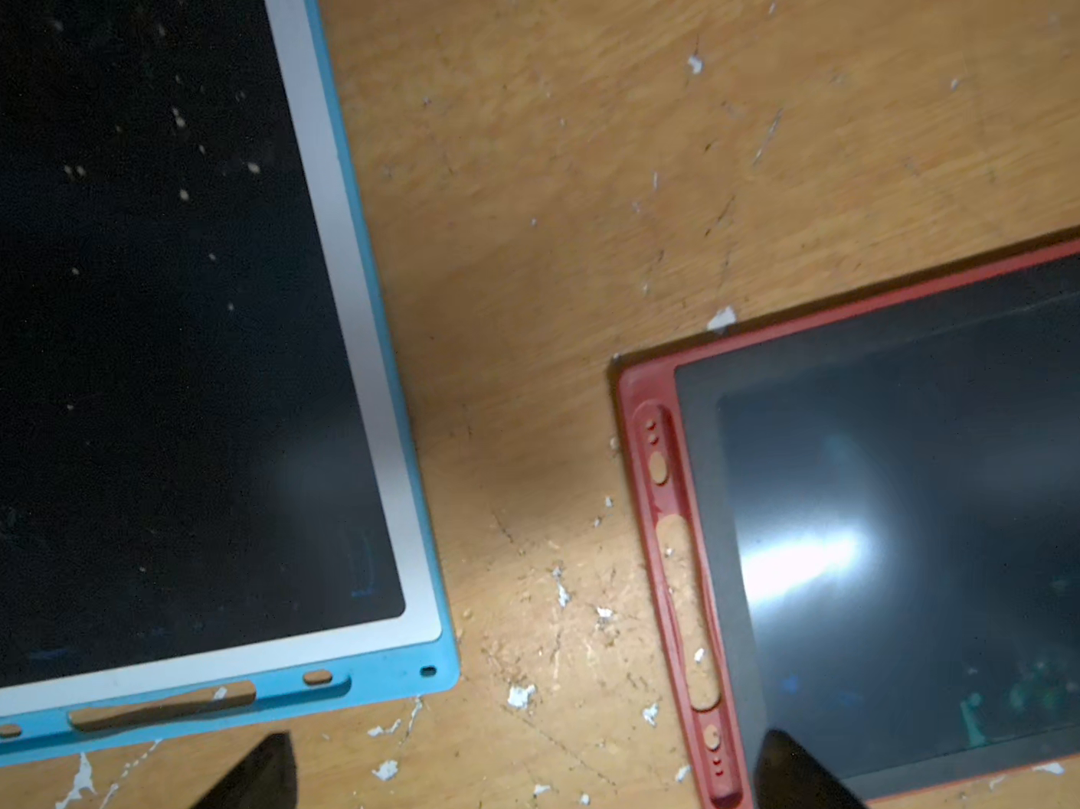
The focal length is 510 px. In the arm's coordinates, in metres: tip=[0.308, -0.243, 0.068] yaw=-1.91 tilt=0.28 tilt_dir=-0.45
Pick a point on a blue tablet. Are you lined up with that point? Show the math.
Blue tablet: at (80, 358)
Where the gripper would land: (504, 609)
Offset right in the image ≈ -0.110 m
Offset up in the image ≈ 0.067 m
Image right, in the arm's axes = (cos(yaw), sin(yaw)) = (cos(-1.91), sin(-1.91)) = (-0.333, -0.943)
Image up, in the arm's axes = (-sin(yaw), cos(yaw)) = (0.943, -0.333)
Move = offset right × image right + offset up × image up = -0.110 × (-0.333, -0.943) + 0.067 × (0.943, -0.333) = (0.100, 0.081) m
New position = tip + move = (0.308, -0.243) + (0.100, 0.081) = (0.408, -0.162) m
Distance to move = √(0.100² + 0.081²) = 0.129 m
Lined up (within 0.02 m)? 0.129 ≥ 0.02, so no
